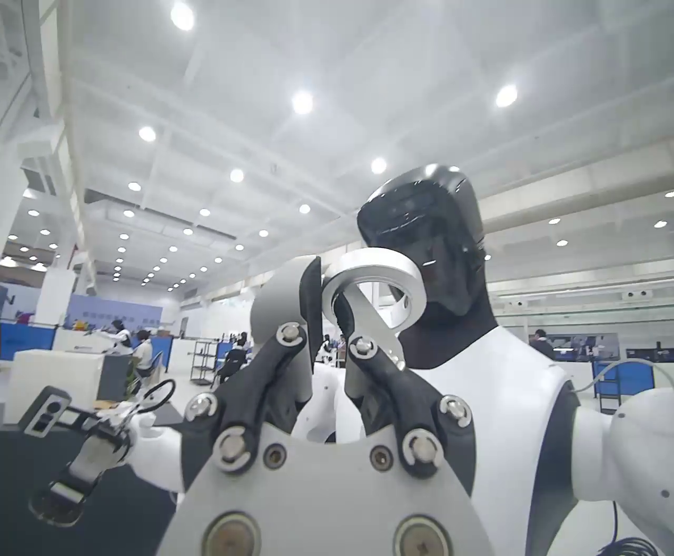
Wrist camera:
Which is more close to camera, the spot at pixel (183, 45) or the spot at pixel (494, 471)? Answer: The spot at pixel (494, 471).
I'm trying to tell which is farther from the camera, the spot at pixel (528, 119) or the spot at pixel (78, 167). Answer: The spot at pixel (78, 167).
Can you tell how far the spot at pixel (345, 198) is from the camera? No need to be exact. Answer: 516 cm.
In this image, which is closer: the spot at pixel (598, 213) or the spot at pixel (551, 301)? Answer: The spot at pixel (598, 213).
